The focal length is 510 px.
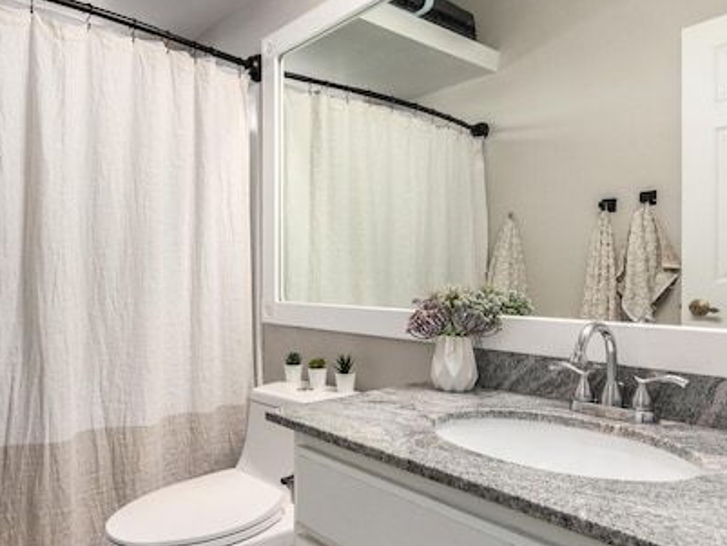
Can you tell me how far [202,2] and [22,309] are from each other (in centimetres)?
138

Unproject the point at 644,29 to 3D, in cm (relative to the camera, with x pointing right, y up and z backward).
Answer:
(55, 49, -115)

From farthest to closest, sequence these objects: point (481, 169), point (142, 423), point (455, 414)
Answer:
point (142, 423), point (481, 169), point (455, 414)

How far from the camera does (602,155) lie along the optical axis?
120 cm

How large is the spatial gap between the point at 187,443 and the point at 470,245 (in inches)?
47.4

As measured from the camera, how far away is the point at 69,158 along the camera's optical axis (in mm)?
1505

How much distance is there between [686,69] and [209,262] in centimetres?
145

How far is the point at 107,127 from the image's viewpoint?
1.60 metres

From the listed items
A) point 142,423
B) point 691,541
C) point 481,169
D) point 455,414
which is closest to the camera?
point 691,541

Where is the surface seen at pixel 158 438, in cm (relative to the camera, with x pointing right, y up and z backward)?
(-72, -58, -169)

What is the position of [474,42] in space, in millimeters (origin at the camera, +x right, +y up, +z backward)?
(273, 599, -1417)

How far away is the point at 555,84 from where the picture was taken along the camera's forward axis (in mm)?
1278

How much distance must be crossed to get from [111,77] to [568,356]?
62.5 inches

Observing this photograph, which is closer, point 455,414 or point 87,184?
point 455,414

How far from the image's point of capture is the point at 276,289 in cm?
193

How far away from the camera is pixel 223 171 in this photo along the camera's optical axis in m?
1.91

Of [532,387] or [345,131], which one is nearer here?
[532,387]

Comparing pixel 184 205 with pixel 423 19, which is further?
pixel 184 205

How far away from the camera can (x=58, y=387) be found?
1.44 metres

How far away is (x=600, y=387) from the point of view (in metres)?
1.15

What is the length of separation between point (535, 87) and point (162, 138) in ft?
3.91

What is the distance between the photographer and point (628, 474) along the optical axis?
964 millimetres

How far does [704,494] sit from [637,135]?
0.72m
